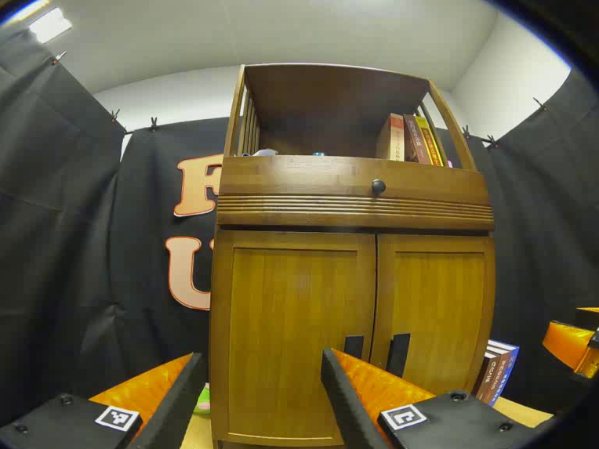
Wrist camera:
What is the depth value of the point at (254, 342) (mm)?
Roughly 381 millimeters from the viewpoint.
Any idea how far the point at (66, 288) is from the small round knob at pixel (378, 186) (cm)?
Approximately 100 centimeters.
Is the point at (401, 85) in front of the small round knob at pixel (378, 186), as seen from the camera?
no
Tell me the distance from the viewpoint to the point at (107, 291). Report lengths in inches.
Looks like 30 inches.
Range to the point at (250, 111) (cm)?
I'd estimate 74 centimeters.
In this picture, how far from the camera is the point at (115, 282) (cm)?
I'd say 82 centimeters.
